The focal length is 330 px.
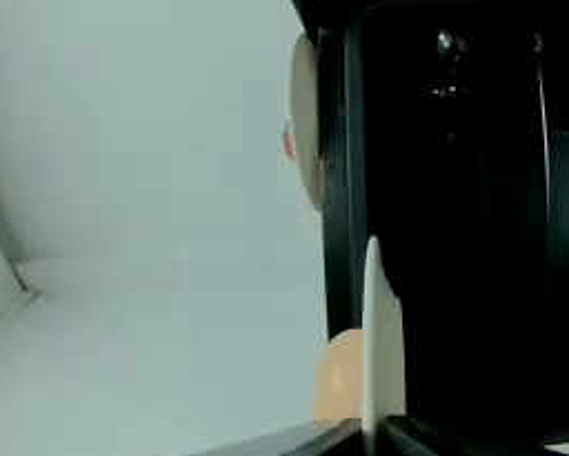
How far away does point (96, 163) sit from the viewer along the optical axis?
1181mm

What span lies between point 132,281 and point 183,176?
0.537m

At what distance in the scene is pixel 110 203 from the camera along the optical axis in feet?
4.099

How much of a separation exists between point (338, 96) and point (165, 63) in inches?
35.50

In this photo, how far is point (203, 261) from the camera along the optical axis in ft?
4.132

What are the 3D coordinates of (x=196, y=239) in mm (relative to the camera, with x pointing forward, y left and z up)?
(1220, 310, -37)

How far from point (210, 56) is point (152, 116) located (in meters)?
0.268

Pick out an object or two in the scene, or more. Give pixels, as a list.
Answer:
- egg (336, 377)
- plate (378, 345)

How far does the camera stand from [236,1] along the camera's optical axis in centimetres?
81.8

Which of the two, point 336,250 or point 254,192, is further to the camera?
point 254,192

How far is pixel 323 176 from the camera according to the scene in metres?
0.234

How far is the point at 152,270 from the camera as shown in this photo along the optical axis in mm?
1337

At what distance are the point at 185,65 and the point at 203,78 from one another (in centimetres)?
6.6

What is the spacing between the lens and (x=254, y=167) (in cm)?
103.0

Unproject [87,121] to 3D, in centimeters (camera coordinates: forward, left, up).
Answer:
(111.2, 67.3, 35.7)

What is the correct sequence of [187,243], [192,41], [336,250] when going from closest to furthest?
[336,250] → [192,41] → [187,243]

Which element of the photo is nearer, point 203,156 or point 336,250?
point 336,250

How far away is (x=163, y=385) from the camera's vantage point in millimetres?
916
